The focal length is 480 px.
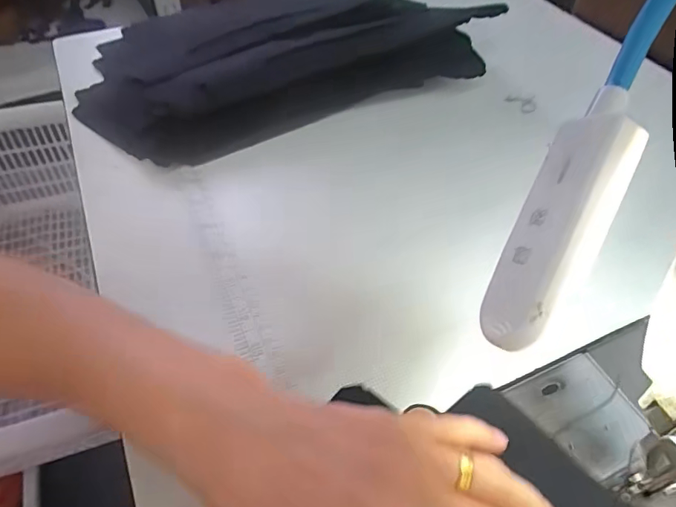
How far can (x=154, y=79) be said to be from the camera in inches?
16.25

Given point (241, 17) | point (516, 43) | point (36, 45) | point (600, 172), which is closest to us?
point (600, 172)

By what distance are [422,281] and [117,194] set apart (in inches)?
8.97

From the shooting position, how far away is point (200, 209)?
0.341 metres

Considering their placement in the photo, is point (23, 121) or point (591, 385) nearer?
point (591, 385)

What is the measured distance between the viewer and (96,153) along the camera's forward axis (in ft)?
1.260

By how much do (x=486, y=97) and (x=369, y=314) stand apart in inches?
9.84

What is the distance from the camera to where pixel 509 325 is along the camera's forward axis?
14.6 cm

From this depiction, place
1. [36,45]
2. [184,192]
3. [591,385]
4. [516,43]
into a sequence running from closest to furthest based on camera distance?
[591,385]
[184,192]
[516,43]
[36,45]

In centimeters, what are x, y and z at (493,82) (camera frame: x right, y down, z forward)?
(13.5, -14.8, 41.9)

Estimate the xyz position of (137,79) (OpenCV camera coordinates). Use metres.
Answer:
(-0.176, -0.153, 0.423)

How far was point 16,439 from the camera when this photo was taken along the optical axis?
0.358 meters

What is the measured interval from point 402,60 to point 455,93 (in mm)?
56

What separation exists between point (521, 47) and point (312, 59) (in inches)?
11.39

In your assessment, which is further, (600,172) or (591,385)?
(591,385)

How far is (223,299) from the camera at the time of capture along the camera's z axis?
0.289m

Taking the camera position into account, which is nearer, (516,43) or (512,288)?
(512,288)

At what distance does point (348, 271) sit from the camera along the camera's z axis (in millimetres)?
295

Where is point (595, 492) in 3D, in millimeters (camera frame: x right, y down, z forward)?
(117, 109, 220)

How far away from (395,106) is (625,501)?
0.332 m

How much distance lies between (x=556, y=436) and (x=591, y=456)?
0.017 meters

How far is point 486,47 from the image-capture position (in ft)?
1.714

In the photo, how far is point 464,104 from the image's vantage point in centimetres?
42.8
